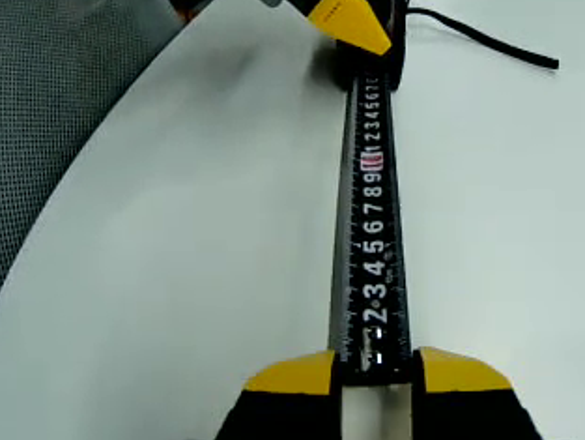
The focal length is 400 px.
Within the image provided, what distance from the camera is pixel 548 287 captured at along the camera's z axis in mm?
138

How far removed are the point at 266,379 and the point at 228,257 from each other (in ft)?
0.29

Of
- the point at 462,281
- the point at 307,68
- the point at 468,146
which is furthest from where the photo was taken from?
the point at 307,68

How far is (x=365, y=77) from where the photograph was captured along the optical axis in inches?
9.03

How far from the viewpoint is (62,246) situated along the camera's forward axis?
198mm

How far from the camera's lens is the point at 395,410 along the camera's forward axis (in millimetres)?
122

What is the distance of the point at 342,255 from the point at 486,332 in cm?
6.4

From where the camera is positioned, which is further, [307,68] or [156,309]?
[307,68]

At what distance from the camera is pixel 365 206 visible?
6.50 inches

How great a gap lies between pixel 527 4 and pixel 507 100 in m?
0.23

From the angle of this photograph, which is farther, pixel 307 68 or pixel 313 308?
pixel 307 68

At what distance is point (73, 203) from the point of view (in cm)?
22.0

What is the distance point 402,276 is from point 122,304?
0.12 meters

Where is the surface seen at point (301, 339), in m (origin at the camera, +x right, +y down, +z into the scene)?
(0.002, 0.046, 0.147)

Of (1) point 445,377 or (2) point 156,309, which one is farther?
(2) point 156,309

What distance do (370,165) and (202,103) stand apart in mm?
144

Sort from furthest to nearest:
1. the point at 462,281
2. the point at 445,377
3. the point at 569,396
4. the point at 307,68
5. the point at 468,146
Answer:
the point at 307,68
the point at 468,146
the point at 462,281
the point at 569,396
the point at 445,377

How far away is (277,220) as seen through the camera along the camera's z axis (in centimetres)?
18.8

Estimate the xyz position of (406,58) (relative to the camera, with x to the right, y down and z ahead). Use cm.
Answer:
(8.4, -12.2, 27.2)

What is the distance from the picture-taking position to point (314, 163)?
0.687 feet

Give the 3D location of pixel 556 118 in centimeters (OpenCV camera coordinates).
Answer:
(16.6, -6.2, 20.5)

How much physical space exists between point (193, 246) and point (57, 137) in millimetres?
176

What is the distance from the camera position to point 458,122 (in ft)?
0.70
